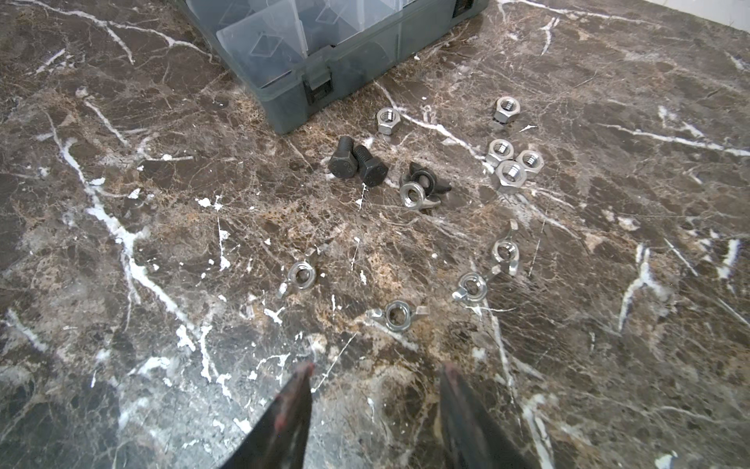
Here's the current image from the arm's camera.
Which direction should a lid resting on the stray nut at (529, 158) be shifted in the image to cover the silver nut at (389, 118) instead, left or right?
Left
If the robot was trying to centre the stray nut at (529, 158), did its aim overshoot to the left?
Yes
